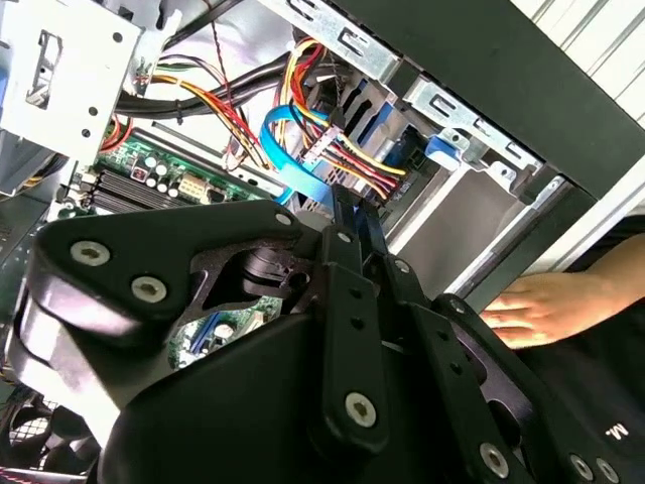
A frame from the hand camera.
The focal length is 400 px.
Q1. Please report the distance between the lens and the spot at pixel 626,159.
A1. About 19.1 cm.

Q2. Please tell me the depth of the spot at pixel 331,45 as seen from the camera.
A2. About 14.8 cm.

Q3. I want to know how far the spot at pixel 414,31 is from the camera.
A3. About 14.5 cm.

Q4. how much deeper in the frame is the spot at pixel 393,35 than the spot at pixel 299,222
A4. About 2.3 cm.

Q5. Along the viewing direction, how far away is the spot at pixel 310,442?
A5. About 6.4 cm.

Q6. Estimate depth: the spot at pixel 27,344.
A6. About 7.2 cm.

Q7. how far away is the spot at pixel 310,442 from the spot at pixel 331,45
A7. About 13.5 cm.

